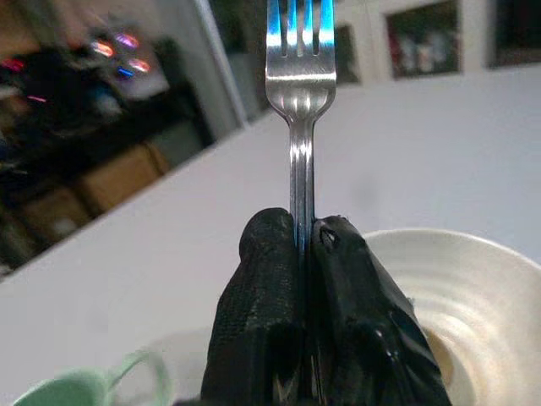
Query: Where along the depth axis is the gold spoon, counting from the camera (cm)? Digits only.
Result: not visible
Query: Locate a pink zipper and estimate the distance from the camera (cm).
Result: not in view
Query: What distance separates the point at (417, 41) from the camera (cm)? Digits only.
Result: 100.1
